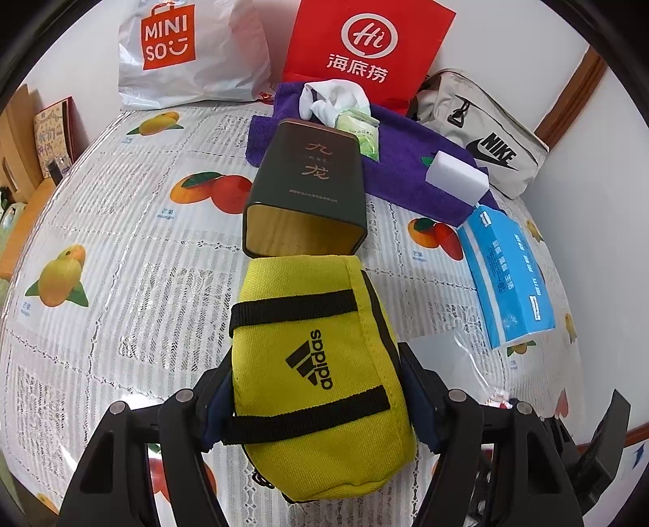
<question>Estimate the camera's range to the point at (257, 256). Roughly is fine.</question>
<answer>19 centimetres</answer>
<question>How far apart, point to point, are the white sponge at (456, 178) and the purple towel at (406, 178)? Roughly is fine.</question>
<answer>9 centimetres</answer>
<question>Tell me if the dark tin box at (308, 191) is farther away than the white sponge at (456, 178). (Y/N)</question>
<answer>N</answer>
<question>In this picture, how far from the camera is the point at (384, 262)? Roughly is fine.</question>
<answer>22 centimetres</answer>
